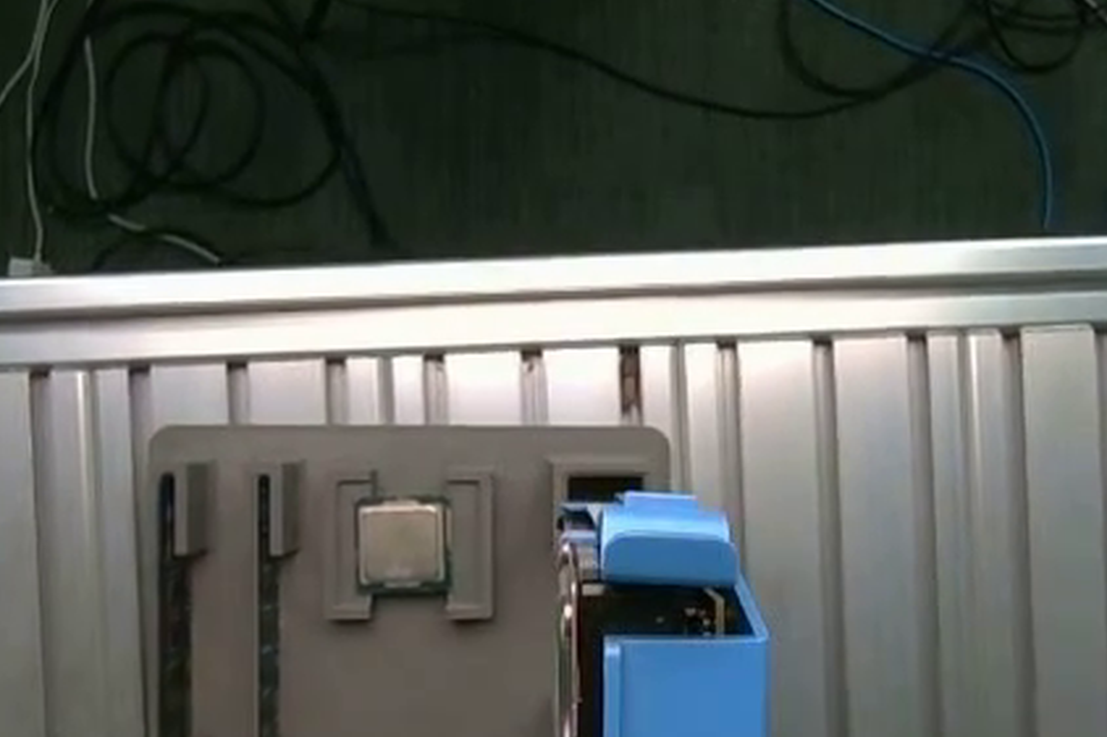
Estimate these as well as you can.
From the camera, how far is the grey fixture tray? Answer in centimeters.
41.3 cm.
From the camera, how far is the chip? Answer in centimeters.
40.1 cm.
From the camera, how far is the disk? Answer in centimeters.
11.8 cm.
How long would a straight line from the grey fixture tray at (423, 701) to the disk at (675, 672) be? Answer in centimeters.
31.4 cm.
Ignore everything else; how wide is the chip? Answer in centimeters.
3.4 cm.
